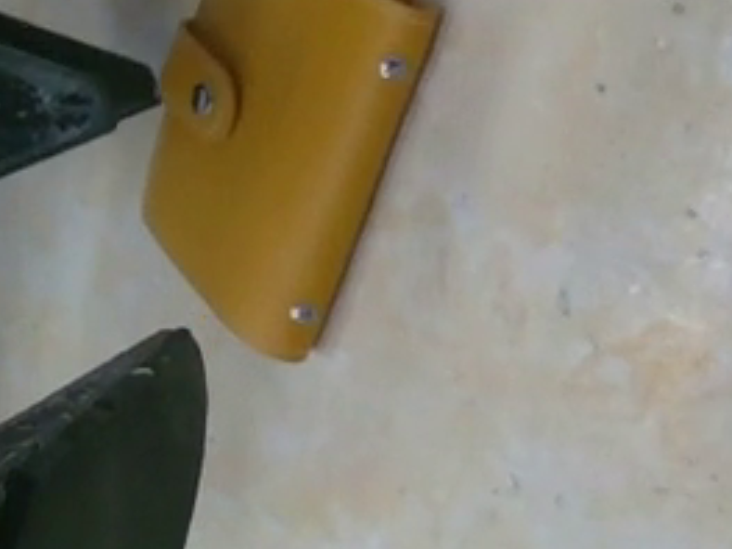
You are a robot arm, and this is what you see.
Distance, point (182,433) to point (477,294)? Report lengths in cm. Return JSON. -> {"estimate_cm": 16.1}
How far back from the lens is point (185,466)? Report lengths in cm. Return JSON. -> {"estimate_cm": 14.4}
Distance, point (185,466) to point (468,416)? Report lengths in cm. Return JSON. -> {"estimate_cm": 16.4}
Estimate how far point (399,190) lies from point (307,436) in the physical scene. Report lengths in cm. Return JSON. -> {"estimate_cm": 7.9}
